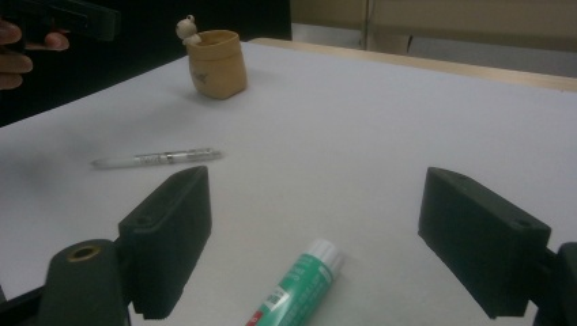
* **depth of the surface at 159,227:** 6.5 cm
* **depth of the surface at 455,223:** 8.3 cm
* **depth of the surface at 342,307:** 17.7 cm
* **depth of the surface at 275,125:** 35.1 cm
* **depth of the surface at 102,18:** 24.6 cm
